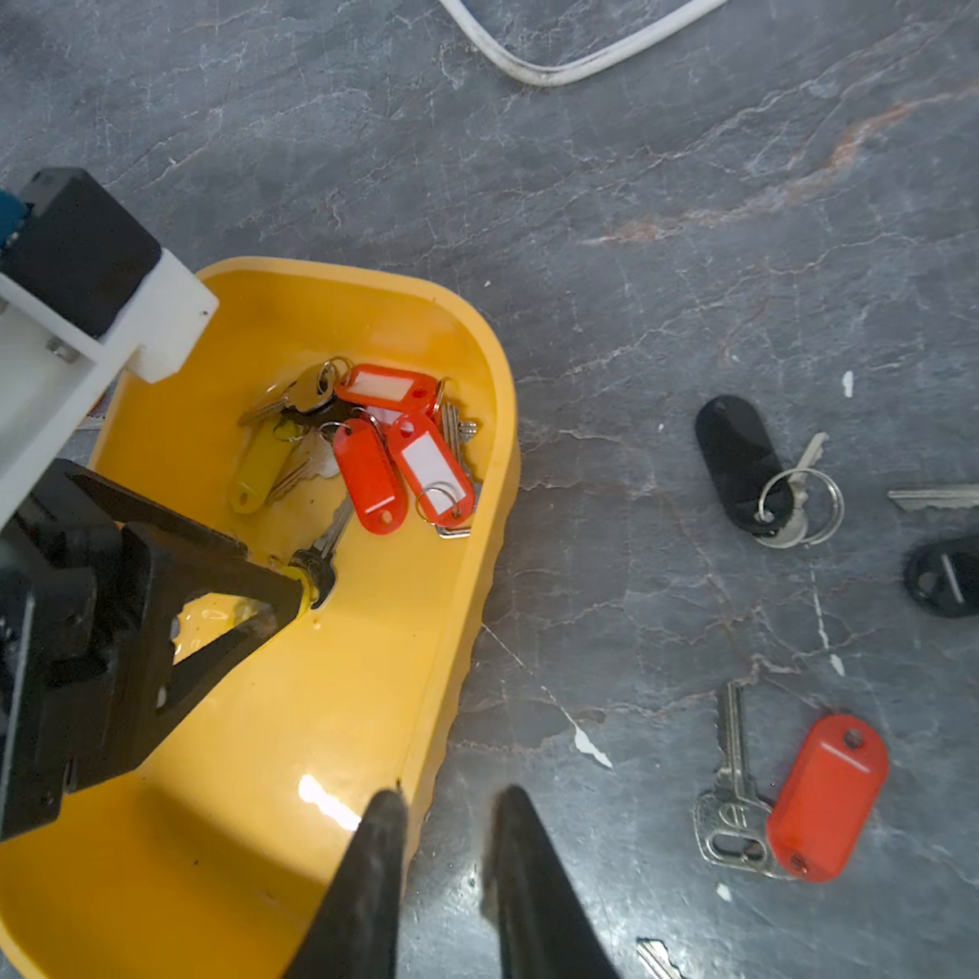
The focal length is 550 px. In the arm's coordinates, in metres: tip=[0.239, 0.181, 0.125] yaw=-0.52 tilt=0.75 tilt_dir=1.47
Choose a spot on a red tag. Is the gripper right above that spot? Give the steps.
Red tag: pixel (375, 487)
Where the gripper would land: (565, 699)
Offset right in the picture ≈ -0.075 m
Offset up in the picture ≈ 0.078 m
Picture right, in the arm's axes = (cos(yaw), sin(yaw)) = (cos(-0.52), sin(-0.52)) = (0.868, -0.497)
Picture up, in the arm's axes = (-sin(yaw), cos(yaw)) = (0.497, 0.868)
Move = offset right × picture right + offset up × picture up = -0.075 × (0.868, -0.497) + 0.078 × (0.497, 0.868) = (-0.026, 0.105) m
Target = tip + move = (0.239, 0.181) + (-0.026, 0.105) = (0.213, 0.286) m
Distance to move = √((-0.026)² + 0.105²) = 0.108 m
Lined up (within 0.02 m)? 0.108 ≥ 0.02, so no
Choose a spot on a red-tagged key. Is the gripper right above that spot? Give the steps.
Red-tagged key: pixel (837, 777)
Where the gripper would land: (565, 699)
Offset right in the picture ≈ 0.083 m
Offset up in the picture ≈ -0.017 m
Picture right, in the arm's axes = (cos(yaw), sin(yaw)) = (cos(-0.52), sin(-0.52)) = (0.868, -0.497)
Picture up, in the arm's axes = (-sin(yaw), cos(yaw)) = (0.497, 0.868)
Move = offset right × picture right + offset up × picture up = 0.083 × (0.868, -0.497) + (-0.017) × (0.497, 0.868) = (0.064, -0.056) m
Target = tip + move = (0.239, 0.181) + (0.064, -0.056) = (0.303, 0.125) m
Distance to move = √(0.064² + (-0.056)²) = 0.085 m
Lined up (within 0.02 m)? 0.085 ≥ 0.02, so no
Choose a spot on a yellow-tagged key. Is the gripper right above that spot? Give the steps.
Yellow-tagged key: pixel (277, 433)
Where the gripper would land: (565, 699)
Offset right in the picture ≈ -0.131 m
Offset up in the picture ≈ 0.107 m
Picture right, in the arm's axes = (cos(yaw), sin(yaw)) = (cos(-0.52), sin(-0.52)) = (0.868, -0.497)
Picture up, in the arm's axes = (-sin(yaw), cos(yaw)) = (0.497, 0.868)
Move = offset right × picture right + offset up × picture up = -0.131 × (0.868, -0.497) + 0.107 × (0.497, 0.868) = (-0.061, 0.158) m
Target = tip + move = (0.239, 0.181) + (-0.061, 0.158) = (0.178, 0.339) m
Distance to move = √((-0.061)² + 0.158²) = 0.169 m
Lined up (within 0.02 m)? 0.169 ≥ 0.02, so no
